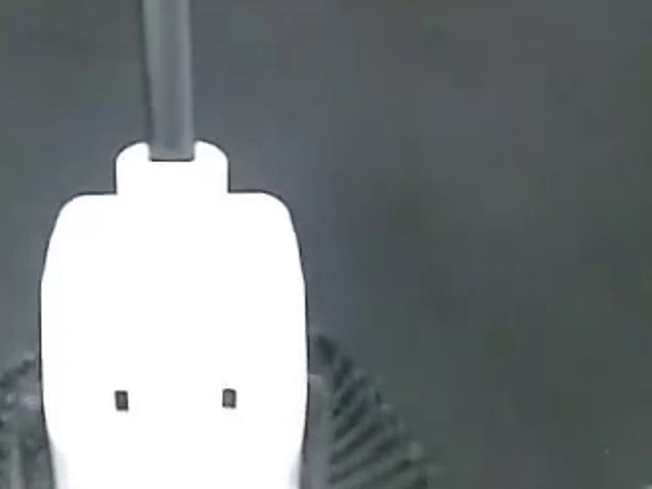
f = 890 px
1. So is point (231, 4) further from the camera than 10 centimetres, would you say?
yep
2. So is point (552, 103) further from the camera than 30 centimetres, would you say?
nope
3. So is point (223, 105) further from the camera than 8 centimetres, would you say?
yep
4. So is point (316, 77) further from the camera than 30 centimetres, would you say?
nope
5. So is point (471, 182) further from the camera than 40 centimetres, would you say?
nope
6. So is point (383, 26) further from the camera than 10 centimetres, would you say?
yep
